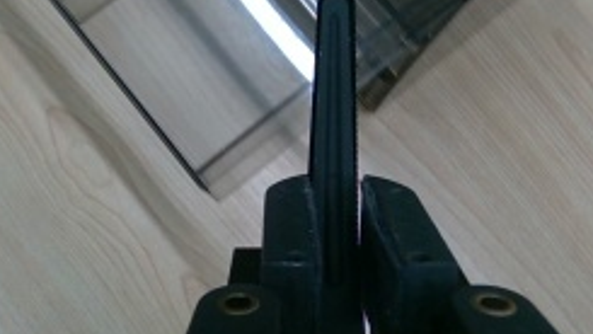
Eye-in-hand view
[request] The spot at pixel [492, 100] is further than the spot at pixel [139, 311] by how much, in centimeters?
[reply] 4.1
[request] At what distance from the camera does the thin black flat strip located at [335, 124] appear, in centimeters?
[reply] 9.6
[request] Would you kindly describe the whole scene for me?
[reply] The view looks down on a light surface with a wood-grain pattern, where a clear, box-like item with dark edges lies near the top. In front of it, black gripper jaws rise from the bottom of the picture, with a long, narrow black object between them. A bright reflection shines on the clear item.
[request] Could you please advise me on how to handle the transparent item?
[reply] Lift it gently by its sides to avoid scratching or cracking its clear walls.
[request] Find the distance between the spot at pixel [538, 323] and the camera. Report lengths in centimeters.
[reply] 6.5
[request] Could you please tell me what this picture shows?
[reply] A black gripper appears to hold a long, slim black object above a pale wood-grain surface, with a clear, box-like item behind it.
